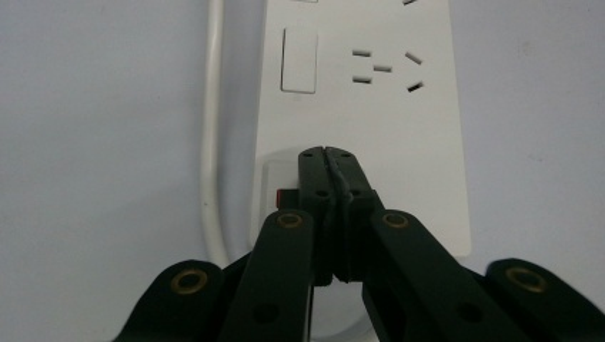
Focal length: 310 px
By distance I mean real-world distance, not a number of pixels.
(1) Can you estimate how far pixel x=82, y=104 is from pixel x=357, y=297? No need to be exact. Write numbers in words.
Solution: six inches
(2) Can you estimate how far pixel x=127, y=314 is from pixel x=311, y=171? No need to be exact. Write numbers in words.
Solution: four inches
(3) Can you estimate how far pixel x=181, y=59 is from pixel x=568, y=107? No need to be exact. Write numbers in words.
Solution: eight inches
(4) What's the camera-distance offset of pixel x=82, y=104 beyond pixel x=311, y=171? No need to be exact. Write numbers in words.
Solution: two inches
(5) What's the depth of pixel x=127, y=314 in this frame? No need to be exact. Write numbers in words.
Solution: five inches
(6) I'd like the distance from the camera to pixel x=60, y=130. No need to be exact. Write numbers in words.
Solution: five inches
